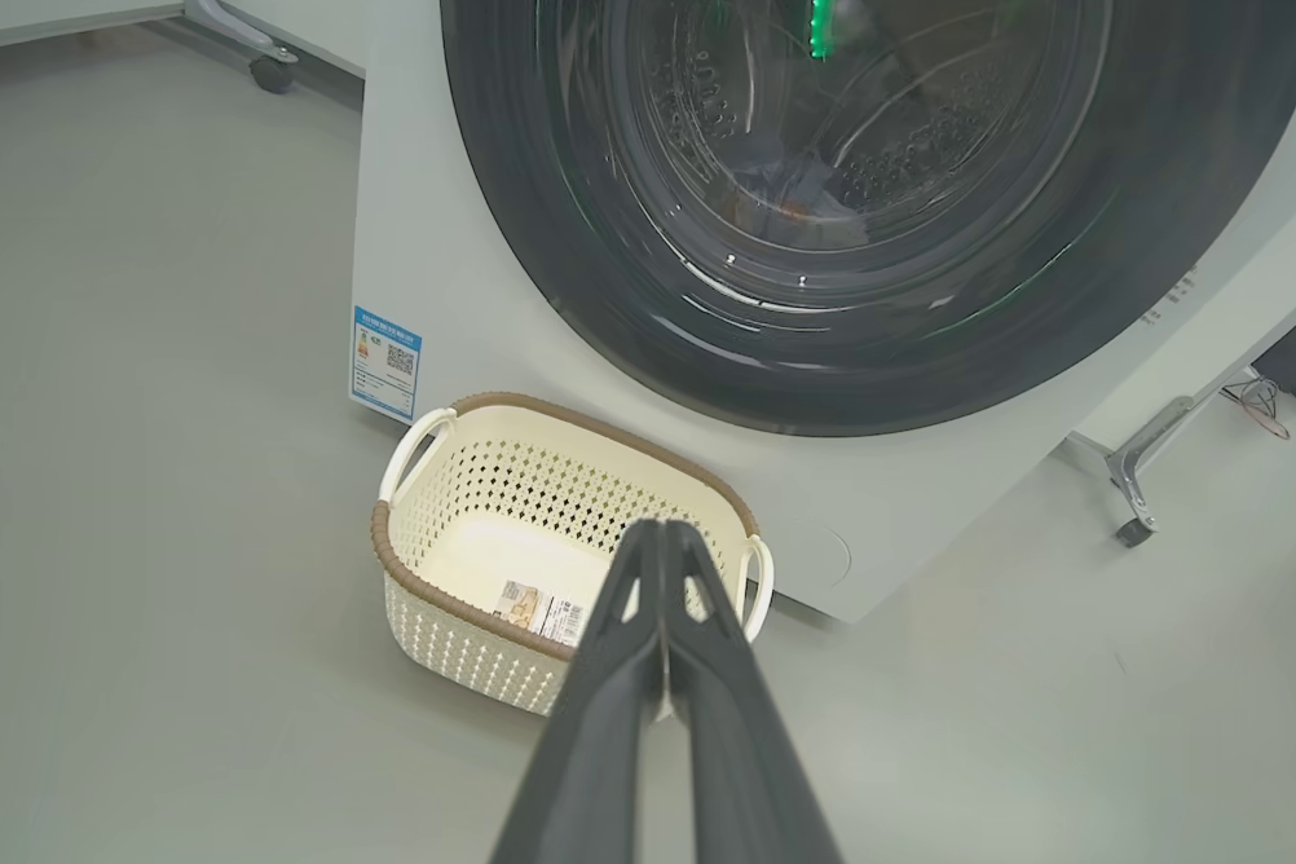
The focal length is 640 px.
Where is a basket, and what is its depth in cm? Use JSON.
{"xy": [515, 503], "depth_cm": 61.5}
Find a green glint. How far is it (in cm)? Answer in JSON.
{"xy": [820, 38], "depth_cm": 40.1}
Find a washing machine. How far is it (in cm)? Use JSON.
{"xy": [797, 212], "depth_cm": 46.2}
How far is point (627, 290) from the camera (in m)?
0.456
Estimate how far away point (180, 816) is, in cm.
36.6
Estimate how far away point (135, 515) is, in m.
0.450
